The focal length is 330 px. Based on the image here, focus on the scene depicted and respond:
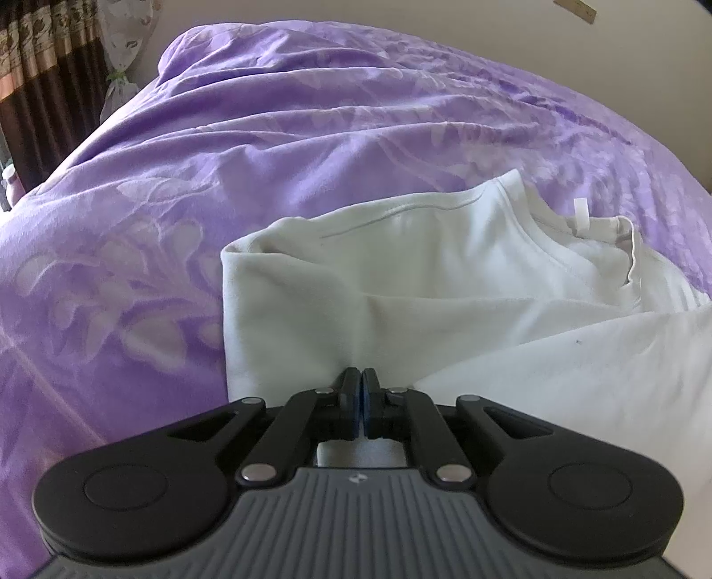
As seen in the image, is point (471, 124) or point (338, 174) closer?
point (338, 174)

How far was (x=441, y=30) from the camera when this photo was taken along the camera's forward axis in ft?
3.448

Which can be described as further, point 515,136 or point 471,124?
point 515,136

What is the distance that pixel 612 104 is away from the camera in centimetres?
116.7

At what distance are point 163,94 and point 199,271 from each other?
28.0cm

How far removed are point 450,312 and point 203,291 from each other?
11.3 centimetres

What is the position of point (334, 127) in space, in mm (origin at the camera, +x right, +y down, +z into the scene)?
(-19, -142, 249)

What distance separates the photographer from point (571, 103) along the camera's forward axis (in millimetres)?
573

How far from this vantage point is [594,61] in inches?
39.83

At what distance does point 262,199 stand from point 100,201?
97 mm

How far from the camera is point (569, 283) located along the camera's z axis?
18.2cm

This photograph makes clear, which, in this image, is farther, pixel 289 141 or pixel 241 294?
pixel 289 141

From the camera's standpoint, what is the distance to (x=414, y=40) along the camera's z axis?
0.547m

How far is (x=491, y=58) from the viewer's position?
1.127 meters

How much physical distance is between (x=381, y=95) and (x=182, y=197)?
9.58 inches

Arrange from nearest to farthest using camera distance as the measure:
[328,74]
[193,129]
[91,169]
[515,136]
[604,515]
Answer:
[604,515] < [91,169] < [193,129] < [328,74] < [515,136]

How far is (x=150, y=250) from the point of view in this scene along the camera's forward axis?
0.134 meters

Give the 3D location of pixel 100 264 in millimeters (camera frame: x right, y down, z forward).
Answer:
(-120, -17, 121)

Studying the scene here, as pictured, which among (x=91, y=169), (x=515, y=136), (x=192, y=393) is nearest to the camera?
(x=192, y=393)

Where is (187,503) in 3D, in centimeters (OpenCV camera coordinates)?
(-3.1, 3.7, 4.7)

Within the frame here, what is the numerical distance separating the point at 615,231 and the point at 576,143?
29.6cm

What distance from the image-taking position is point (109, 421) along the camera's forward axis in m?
0.098

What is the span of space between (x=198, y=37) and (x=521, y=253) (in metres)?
0.484
